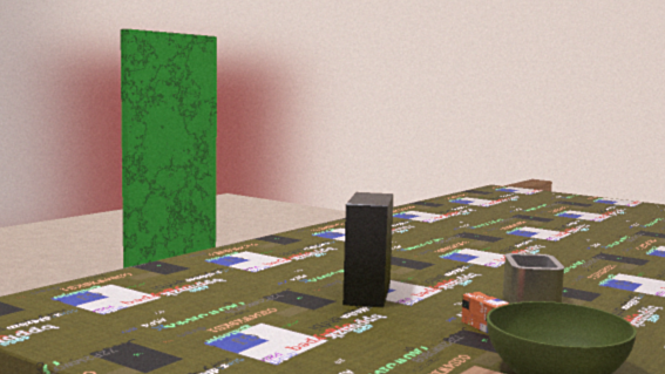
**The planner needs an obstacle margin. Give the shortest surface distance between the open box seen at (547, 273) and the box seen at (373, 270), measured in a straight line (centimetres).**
13.9 cm

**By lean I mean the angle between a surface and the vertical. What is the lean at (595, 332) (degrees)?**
26 degrees

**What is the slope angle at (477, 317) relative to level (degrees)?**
90 degrees

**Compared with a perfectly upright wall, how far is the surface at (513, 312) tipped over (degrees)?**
9 degrees

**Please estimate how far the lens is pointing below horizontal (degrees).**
8 degrees

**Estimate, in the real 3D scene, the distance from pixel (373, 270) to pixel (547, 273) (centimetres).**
19.6 cm

